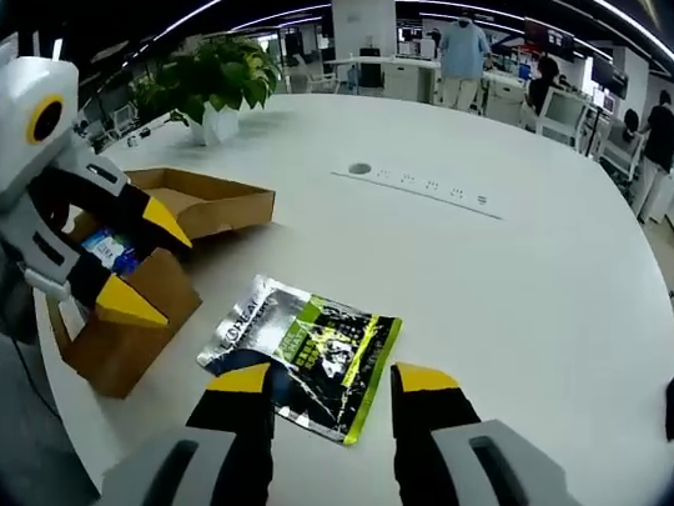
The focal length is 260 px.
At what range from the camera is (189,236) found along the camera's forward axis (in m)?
0.217

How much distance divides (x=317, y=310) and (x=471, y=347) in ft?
0.495

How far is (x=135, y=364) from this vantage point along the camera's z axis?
7.33 inches

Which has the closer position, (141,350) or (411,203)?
(141,350)

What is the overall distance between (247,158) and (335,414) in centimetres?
51.4

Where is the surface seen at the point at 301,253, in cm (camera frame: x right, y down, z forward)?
(-4.2, 0.0, 30.7)

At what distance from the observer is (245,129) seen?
26.81 inches

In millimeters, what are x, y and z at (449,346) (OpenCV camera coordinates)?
(102, 85, 212)

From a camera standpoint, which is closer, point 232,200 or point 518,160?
point 232,200

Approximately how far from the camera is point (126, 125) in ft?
11.039

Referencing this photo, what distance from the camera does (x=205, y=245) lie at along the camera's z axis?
0.328 meters

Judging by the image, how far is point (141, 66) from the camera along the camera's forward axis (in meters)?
3.628

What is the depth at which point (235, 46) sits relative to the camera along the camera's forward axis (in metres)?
0.468

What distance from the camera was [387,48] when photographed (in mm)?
3970

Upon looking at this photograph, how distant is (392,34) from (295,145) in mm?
5328

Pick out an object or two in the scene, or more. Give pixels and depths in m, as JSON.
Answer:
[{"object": "open cardboard box", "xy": [126, 354], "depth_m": 0.175}, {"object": "foil pouch", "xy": [302, 352], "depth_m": 0.217}, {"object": "white table", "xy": [532, 281], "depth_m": 0.250}]

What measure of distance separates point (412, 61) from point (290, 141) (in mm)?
3001

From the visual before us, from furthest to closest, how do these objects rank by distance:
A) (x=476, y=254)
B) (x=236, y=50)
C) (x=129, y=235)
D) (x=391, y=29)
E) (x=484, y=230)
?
(x=391, y=29) > (x=236, y=50) > (x=484, y=230) > (x=476, y=254) > (x=129, y=235)
